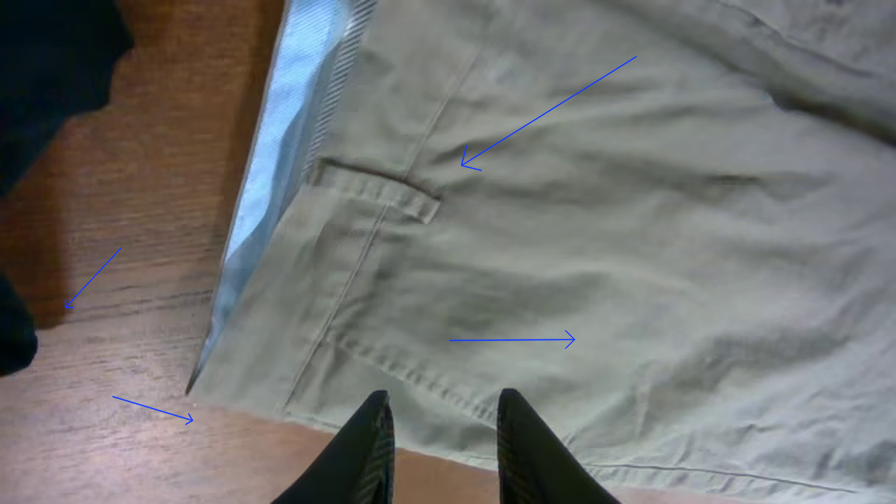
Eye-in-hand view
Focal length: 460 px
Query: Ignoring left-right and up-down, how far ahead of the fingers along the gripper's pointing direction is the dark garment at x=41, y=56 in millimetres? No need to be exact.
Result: Approximately 71 mm
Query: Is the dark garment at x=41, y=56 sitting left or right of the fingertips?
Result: Left
